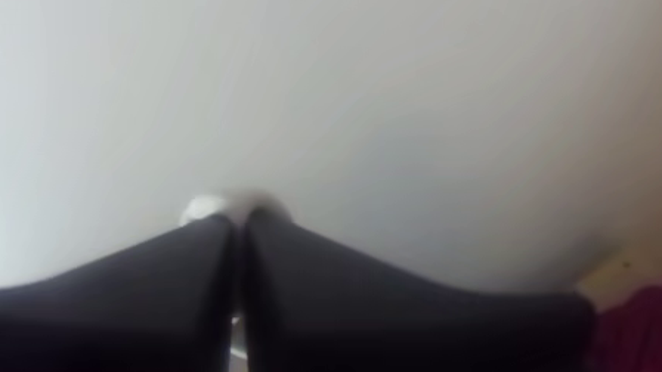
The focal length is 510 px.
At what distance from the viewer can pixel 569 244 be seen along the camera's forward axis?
62.4 centimetres

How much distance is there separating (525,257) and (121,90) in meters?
0.514

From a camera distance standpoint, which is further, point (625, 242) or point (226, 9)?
point (625, 242)

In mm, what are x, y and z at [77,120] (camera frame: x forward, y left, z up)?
(450, 246, 59)

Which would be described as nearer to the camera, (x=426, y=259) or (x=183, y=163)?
(x=183, y=163)

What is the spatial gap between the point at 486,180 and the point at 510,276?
156 millimetres

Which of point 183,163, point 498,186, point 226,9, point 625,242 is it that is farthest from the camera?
point 625,242

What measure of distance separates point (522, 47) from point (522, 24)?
0.025 metres

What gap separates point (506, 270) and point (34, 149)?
569 millimetres

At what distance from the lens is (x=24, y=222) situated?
0.495m

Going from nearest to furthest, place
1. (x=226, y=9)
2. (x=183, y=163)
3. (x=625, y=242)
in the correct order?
1. (x=226, y=9)
2. (x=183, y=163)
3. (x=625, y=242)

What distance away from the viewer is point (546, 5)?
18.65 inches

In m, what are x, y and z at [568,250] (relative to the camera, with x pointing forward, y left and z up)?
(0.628, -0.319, -0.097)

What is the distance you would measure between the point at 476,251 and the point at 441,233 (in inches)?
2.37

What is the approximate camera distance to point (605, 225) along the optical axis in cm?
62.4

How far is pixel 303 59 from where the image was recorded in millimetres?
457

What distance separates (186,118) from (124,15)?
0.376 ft

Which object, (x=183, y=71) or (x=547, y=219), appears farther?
(x=547, y=219)

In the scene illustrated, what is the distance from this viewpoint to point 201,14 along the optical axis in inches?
16.62

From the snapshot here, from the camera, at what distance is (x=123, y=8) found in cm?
40.7

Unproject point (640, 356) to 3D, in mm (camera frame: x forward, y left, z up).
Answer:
(355, -265, -155)

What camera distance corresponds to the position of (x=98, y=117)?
452 millimetres

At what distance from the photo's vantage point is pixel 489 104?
1.675ft
